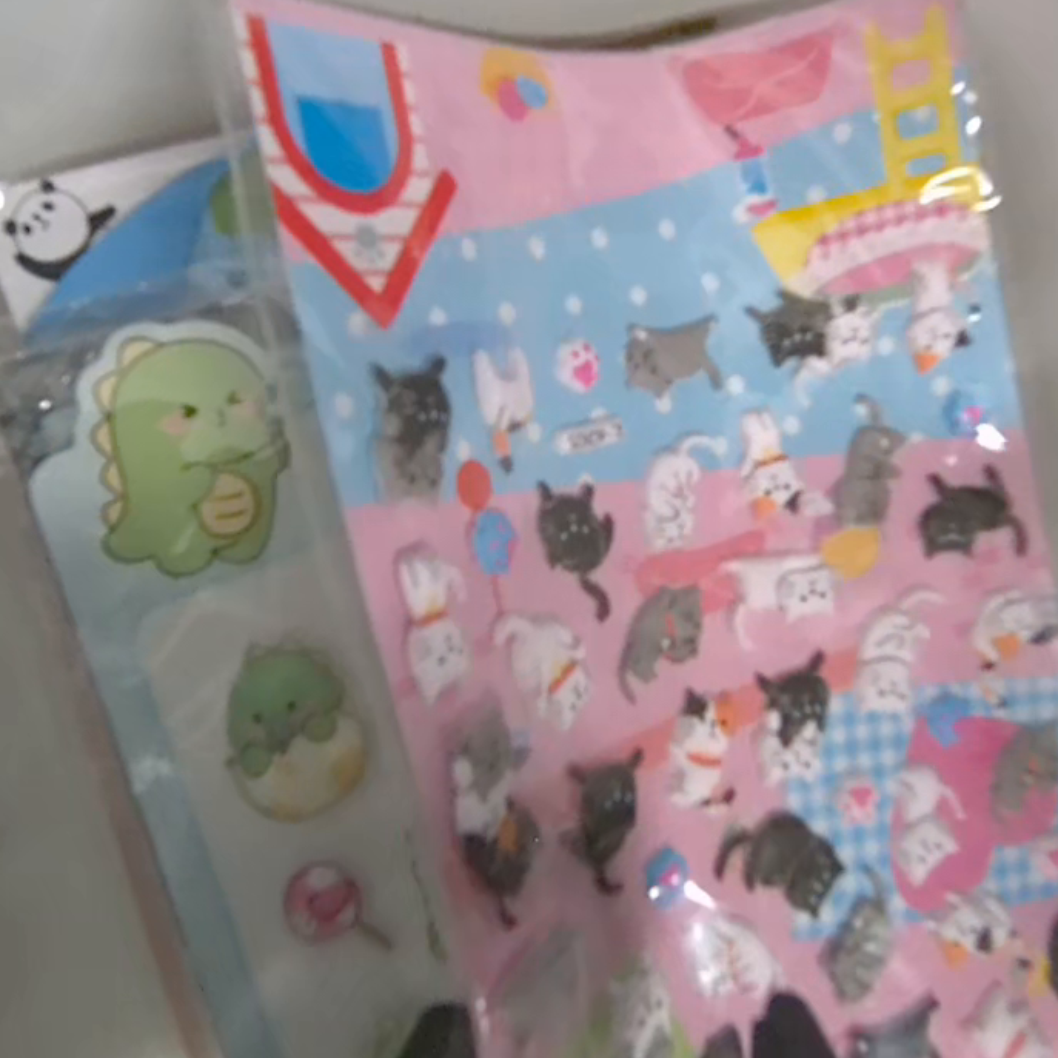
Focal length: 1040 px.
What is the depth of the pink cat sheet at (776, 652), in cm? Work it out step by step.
Actual span ≈ 7.5 cm
Endpoints: (401, 725), (1056, 599)
Span in the image = √((1056 − 401)² + (725 − 599)²) = 667 px
Distance from the camera = focal length × actual span ÷ span in the image = 1040 × 7.5 ÷ 667 = 11.7 cm
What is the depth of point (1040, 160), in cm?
12.1
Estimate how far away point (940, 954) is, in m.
0.115
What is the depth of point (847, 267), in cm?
11.6
